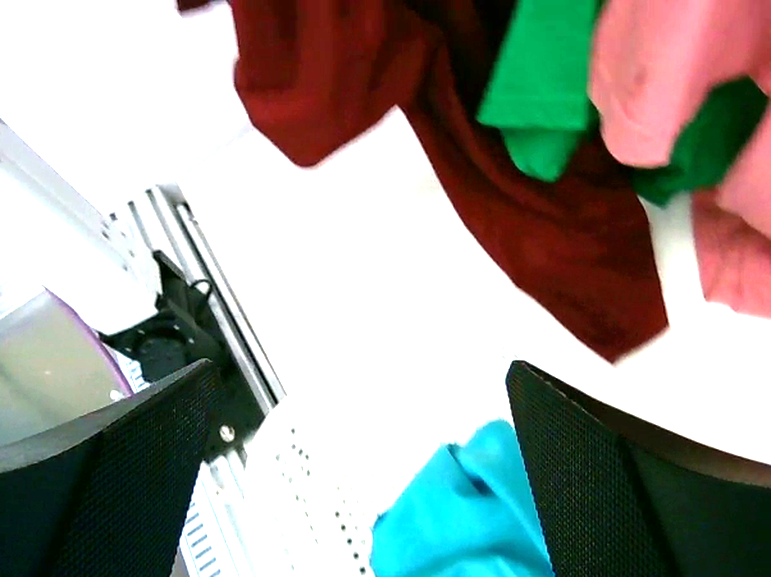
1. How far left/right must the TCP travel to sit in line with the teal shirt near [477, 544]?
Right by 2.8in.
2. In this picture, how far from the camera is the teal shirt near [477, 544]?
12.6in.
